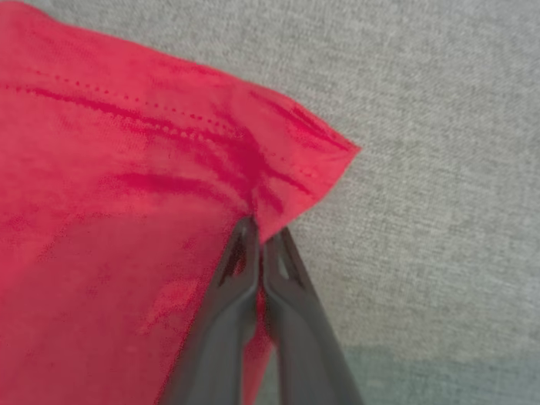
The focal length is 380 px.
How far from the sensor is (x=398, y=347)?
113 mm

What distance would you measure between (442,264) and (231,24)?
0.097 metres

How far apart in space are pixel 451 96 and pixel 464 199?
0.032 meters

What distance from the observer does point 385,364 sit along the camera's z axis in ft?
0.371

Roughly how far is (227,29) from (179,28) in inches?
0.59

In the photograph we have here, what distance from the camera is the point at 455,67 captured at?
120mm

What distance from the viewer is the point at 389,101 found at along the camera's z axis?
118mm

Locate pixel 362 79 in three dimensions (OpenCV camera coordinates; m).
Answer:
(0.028, -0.038, 0.118)

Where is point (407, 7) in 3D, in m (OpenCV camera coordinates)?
(0.043, -0.062, 0.120)

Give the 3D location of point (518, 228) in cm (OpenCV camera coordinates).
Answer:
(7.4, 0.8, 11.8)

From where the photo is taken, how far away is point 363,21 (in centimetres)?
11.9

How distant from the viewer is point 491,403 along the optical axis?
0.377 ft

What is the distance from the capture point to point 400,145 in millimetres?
117

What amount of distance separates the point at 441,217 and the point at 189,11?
3.92 inches

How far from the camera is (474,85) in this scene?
0.120 m

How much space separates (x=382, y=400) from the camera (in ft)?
0.369

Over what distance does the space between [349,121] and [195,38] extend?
0.054 meters

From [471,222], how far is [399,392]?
0.178ft
